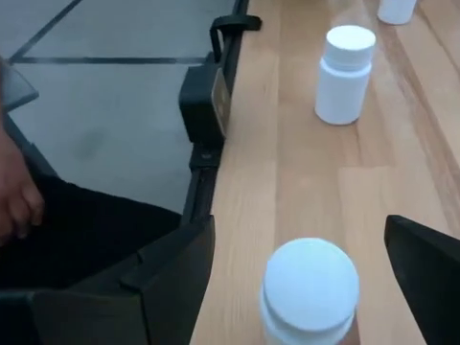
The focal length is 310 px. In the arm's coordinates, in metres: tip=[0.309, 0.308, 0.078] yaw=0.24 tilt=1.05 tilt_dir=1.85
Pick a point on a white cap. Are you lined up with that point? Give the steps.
White cap: pixel (310, 294)
Going straight down, the gripper lands at: (297, 254)
Offset right in the image ≈ 0.003 m
Offset up in the image ≈ -0.016 m
Image right, in the arm's axes = (cos(yaw), sin(yaw)) = (cos(0.24), sin(0.24)) = (0.971, 0.238)
Image up, in the arm's axes = (-sin(yaw), cos(yaw)) = (-0.238, 0.971)
Move = offset right × image right + offset up × image up = 0.003 × (0.971, 0.238) + (-0.016) × (-0.238, 0.971) = (0.007, -0.015) m
Target = tip + move = (0.309, 0.308) + (0.007, -0.015) = (0.316, 0.293) m
Distance to move = √(0.007² + (-0.015)²) = 0.017 m
Lined up (within 0.02 m)? 0.017 < 0.02, so yes
